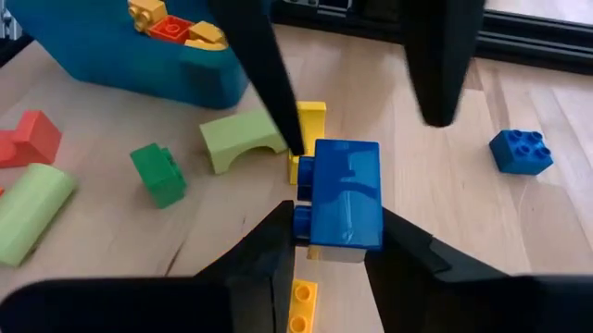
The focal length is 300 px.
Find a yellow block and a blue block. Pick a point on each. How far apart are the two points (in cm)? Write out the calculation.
Yellow block: pixel (303, 296), depth ≈ 16.8 cm
Blue block: pixel (522, 154), depth ≈ 23.6 cm
Gap across the image ≈ 19.4 cm
Depth gap = 23.6 − 16.8 = 6.8 cm
Straight-line distance = √(gap across the image² + depth gap²) = √(19.4² + 6.8²) = 20.6 cm
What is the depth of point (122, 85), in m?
0.268
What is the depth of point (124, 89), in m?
0.274
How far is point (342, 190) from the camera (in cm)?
8.5
